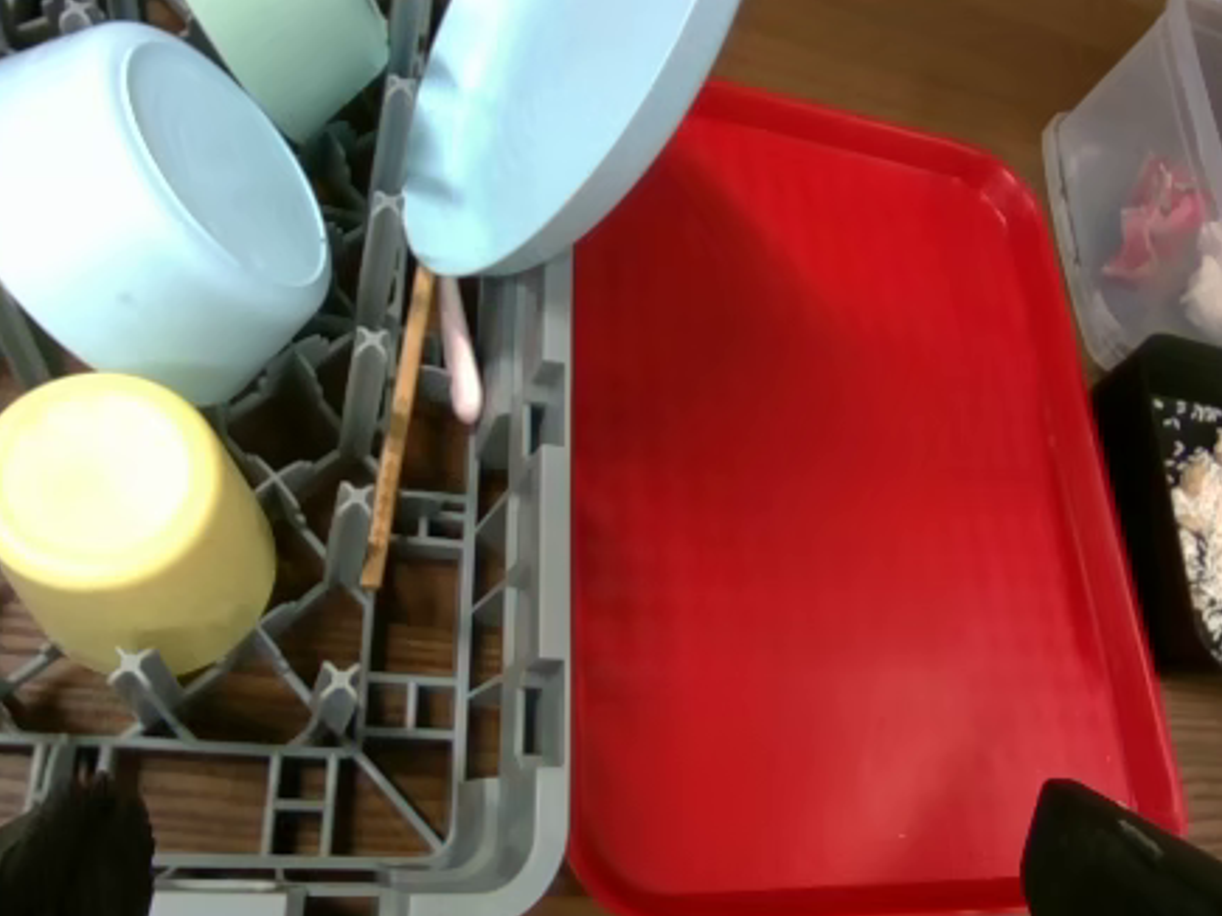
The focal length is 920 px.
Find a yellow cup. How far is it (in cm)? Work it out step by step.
Pixel: (122, 526)
Opposite edges: (16, 592), (230, 457)
Apparent size = √((230 - 16)² + (592 - 457)²) = 253 px
Physical size ≈ 5.9 cm
Distance = focal length × physical size / apparent size = 920 × 5.9 / 253 = 21.5 cm
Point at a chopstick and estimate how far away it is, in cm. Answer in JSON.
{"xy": [414, 352], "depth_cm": 34.4}
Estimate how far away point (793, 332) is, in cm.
45.7
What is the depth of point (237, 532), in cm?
24.9
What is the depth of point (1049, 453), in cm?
48.5
